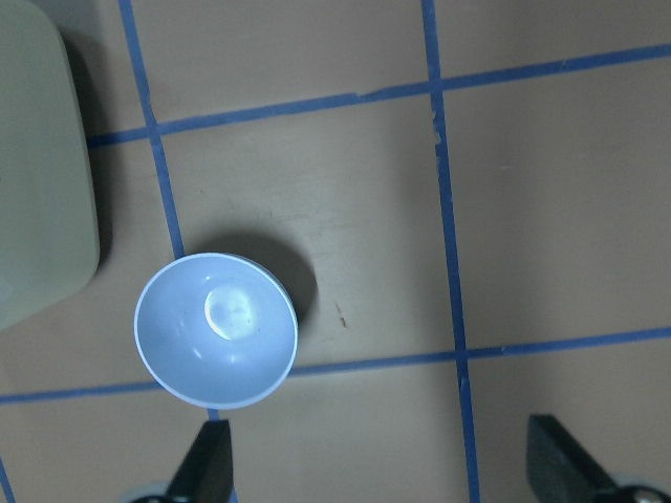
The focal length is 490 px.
what is distance of point (102, 432) to the camera
In cm, please. Return JSON.
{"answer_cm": 48.8}
Depth ordering question: point (60, 171) in front of point (387, 472) relative to the camera? Return JSON.
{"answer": true}
is the camera less than 90 cm away from point (416, 433)
Return JSON.
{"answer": true}
Compare point (158, 414) with point (139, 101): which one is closer to the camera? Return JSON.
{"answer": "point (139, 101)"}
